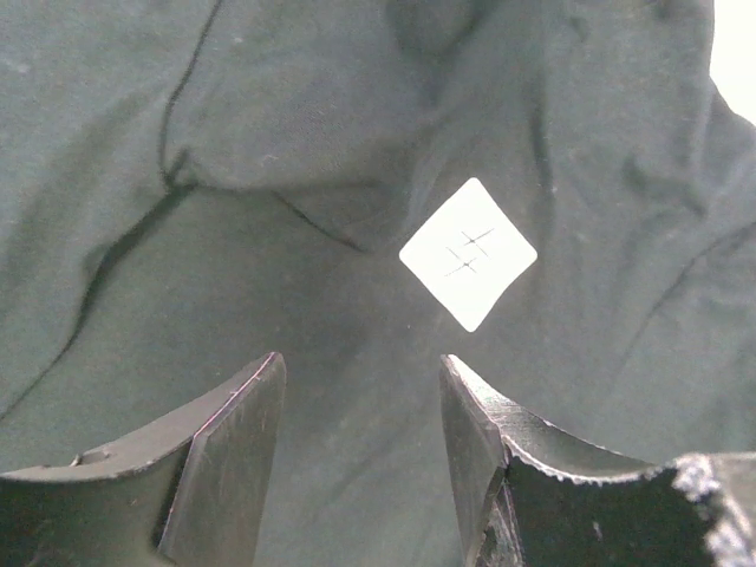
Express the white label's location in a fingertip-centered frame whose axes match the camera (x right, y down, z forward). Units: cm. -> (4.5, -3.9, 5.5)
